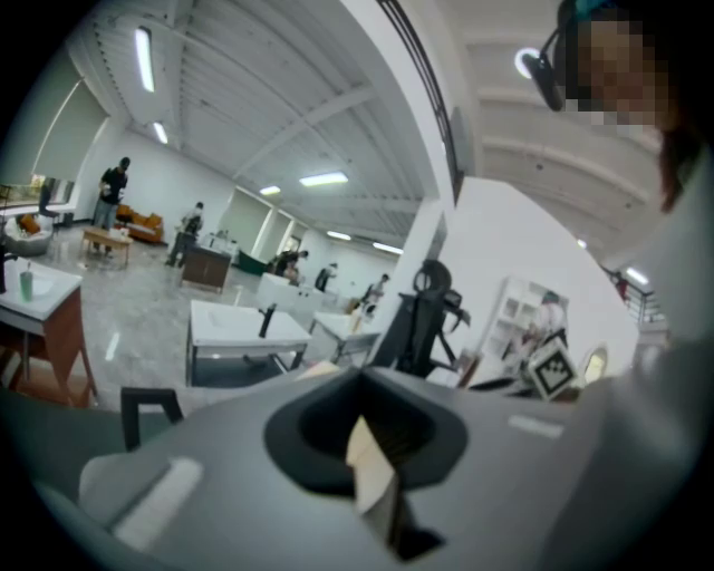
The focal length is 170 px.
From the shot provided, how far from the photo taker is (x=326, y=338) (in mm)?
2982

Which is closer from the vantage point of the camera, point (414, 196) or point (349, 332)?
point (349, 332)

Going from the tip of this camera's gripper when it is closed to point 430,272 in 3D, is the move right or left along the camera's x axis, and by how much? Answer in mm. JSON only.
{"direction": "right", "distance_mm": 334}

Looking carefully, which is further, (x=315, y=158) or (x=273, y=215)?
(x=273, y=215)

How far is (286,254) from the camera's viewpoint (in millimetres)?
3867

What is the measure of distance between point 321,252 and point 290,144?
362.7cm

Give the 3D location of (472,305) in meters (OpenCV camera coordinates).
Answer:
(1.673, 0.299, 2.167)

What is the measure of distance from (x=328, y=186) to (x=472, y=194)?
290.5 centimetres

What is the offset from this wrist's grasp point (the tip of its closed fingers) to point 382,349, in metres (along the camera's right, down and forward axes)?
(0.213, 0.546, 1.364)

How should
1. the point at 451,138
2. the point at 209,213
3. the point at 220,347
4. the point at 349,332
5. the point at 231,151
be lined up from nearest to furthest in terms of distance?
the point at 220,347 → the point at 349,332 → the point at 451,138 → the point at 231,151 → the point at 209,213

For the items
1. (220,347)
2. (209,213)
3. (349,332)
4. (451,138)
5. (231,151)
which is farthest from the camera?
(209,213)

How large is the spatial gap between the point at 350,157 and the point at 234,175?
3612 mm

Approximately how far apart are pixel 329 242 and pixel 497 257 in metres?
4.80

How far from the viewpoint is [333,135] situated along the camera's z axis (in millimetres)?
1777

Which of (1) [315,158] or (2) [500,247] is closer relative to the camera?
(2) [500,247]

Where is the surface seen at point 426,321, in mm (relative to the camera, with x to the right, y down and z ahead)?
(273, 148, 630)

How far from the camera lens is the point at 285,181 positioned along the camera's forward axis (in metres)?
3.68

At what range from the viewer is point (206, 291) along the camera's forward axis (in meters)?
2.40

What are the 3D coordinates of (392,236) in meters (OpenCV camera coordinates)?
(0.971, -1.363, 4.625)

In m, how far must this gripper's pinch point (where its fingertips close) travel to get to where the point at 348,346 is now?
1.46

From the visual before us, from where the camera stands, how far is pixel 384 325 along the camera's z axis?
1.96 meters

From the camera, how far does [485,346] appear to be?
1.87 metres

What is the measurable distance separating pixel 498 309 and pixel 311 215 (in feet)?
16.95

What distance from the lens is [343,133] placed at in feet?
5.54

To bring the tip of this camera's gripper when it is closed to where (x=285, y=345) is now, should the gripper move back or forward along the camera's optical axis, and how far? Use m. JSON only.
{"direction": "forward", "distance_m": 0.804}

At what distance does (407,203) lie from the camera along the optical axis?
266.6 centimetres

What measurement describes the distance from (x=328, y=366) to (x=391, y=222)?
12.864ft
